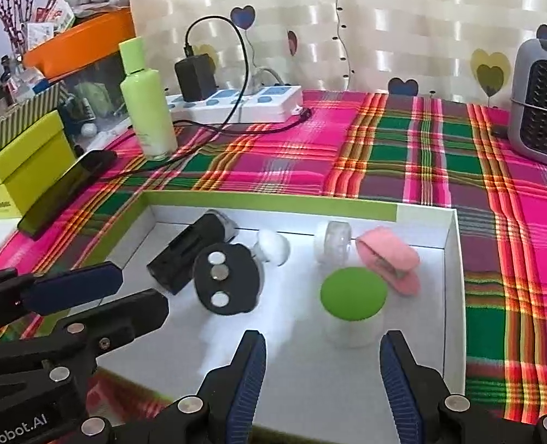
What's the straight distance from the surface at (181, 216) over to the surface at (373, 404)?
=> Approximately 0.204 meters
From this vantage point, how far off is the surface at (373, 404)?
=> Approximately 0.142 meters
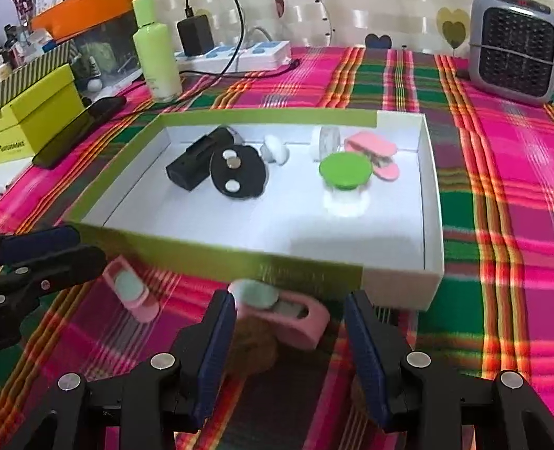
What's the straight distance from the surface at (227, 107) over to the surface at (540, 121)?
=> Approximately 0.367 meters
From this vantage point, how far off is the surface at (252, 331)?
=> Approximately 0.140 meters
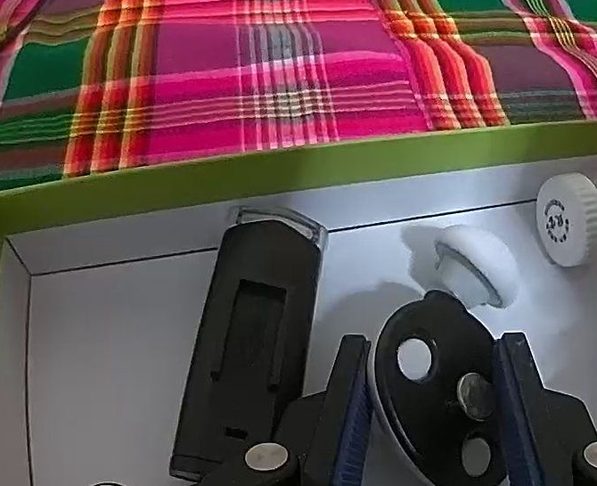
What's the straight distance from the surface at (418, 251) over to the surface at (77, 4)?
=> Approximately 0.199 meters
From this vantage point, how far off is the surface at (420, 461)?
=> Approximately 0.103 meters
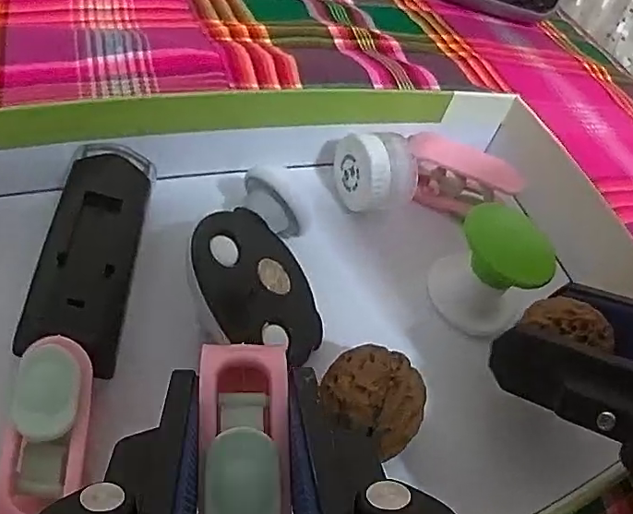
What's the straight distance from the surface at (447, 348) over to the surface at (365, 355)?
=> Approximately 0.048 meters
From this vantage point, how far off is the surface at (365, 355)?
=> Approximately 0.140 meters
